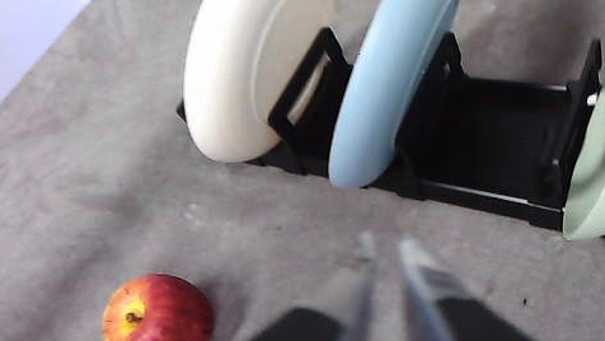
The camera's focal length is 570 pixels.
(1) Would pulling the apple to the left bring it closer to the centre of the photo?
Solution: no
(2) If someone looks at this photo as it is, which side, right or left, should they search for the apple?
Solution: left
